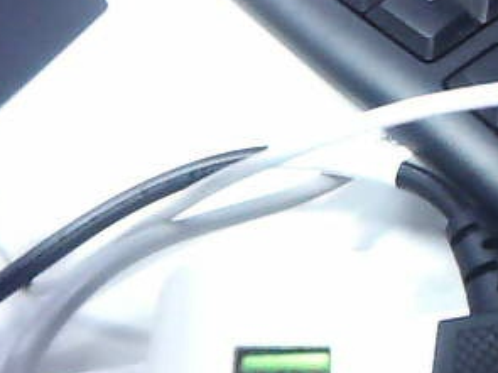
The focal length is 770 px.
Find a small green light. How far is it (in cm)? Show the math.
Position in the image: (262, 363)
Endpoints: (235, 365), (330, 365)
Span in pixels = 330 - 235 = 95 px
Real span ≈ 1.1 cm
Distance = focal length · real span / span in pixels = 770 · 1.1 / 95 = 8.9 cm
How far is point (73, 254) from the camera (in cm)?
20.0
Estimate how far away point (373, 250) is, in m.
0.185
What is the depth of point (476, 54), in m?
0.182
